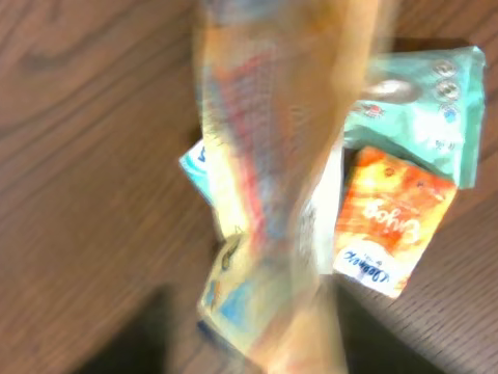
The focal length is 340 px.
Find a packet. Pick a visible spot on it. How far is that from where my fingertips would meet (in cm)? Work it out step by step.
Where the fingertips would meet: at (241, 309), depth ≈ 9.5 cm
Packet: at (397, 198), depth ≈ 18.6 cm
Ahead = object depth - fingertip depth = 18.6 - 9.5 = 9.1 cm
Right of the fingertips ≈ 8.7 cm
Down from the fingertips ≈ -2.7 cm
Straight-line distance = sqrt(ahead^2 + right^2 + down^2) = sqrt(9.1^2 + 8.7^2 + (-2.7)^2) = 12.9 cm
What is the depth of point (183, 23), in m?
0.235
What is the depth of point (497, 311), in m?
0.206
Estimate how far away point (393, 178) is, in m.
0.185
